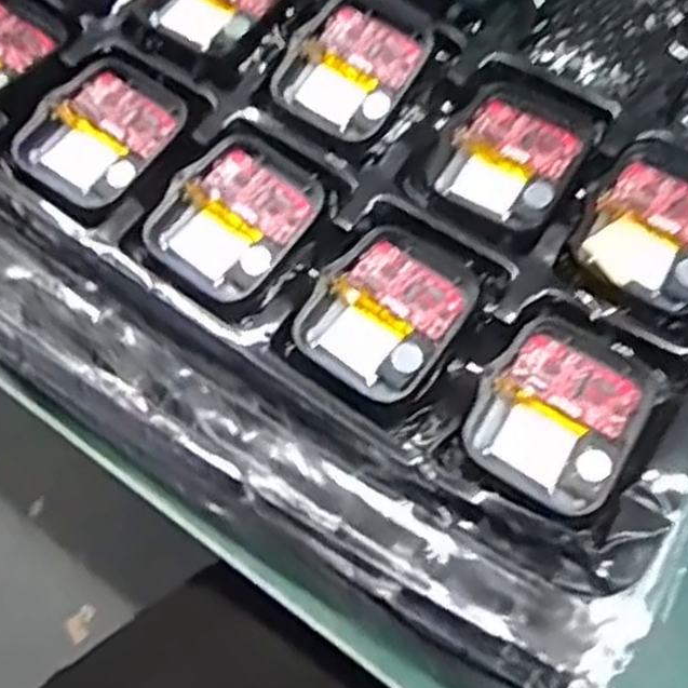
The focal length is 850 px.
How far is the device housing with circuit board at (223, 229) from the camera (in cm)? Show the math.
Endpoints: (282, 156), (181, 280)
Actual span ~ 4.4 cm
Apparent span = sqrt((282 - 181)**2 + (280 - 156)**2) = 160 px
Distance from the camera = focal length * actual span / apparent span = 850 * 4.4 / 160 = 23.4 cm
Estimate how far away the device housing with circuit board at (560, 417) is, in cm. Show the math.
Endpoints: (594, 338), (517, 491)
Actual span ~ 4.2 cm
Apparent span = sqrt((594 - 517)**2 + (491 - 338)**2) = 171 px
Distance from the camera = focal length * actual span / apparent span = 850 * 4.2 / 171 = 20.9 cm
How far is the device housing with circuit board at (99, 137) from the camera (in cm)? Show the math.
Endpoints: (147, 75), (49, 194)
Actual span ~ 4.4 cm
Apparent span = sqrt((147 - 49)**2 + (194 - 75)**2) = 154 px
Distance from the camera = focal length * actual span / apparent span = 850 * 4.4 / 154 = 24.3 cm
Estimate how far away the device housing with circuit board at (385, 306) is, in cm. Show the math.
Endpoints: (432, 245), (337, 380)
Actual span ~ 4.3 cm
Apparent span = sqrt((432 - 337)**2 + (380 - 245)**2) = 165 px
Distance from the camera = focal length * actual span / apparent span = 850 * 4.3 / 165 = 22.2 cm
